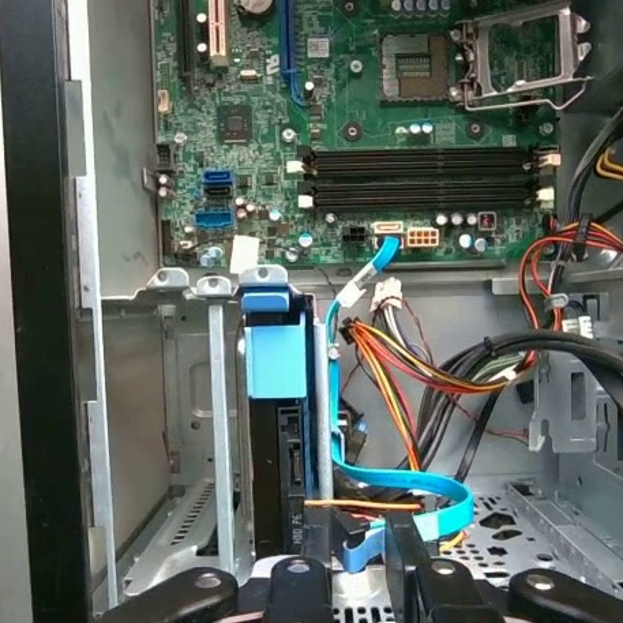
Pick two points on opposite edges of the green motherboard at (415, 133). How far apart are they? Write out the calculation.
True size ~ 24.5 cm
Opposite edges: (157, 133), (555, 133)
Size in the image = 555 - 157 = 398 px
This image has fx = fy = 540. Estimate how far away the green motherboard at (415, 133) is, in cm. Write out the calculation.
Distance = focal length * true size / size in the image = 540 * 24.5 / 398 = 33.2 cm
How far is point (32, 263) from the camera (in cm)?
17.6
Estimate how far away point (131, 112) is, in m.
0.297
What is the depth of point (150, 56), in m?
0.333
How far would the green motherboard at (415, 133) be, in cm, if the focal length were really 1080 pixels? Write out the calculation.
Distance = focal length * true size / size in the image = 1080 * 24.5 / 398 = 66.5 cm
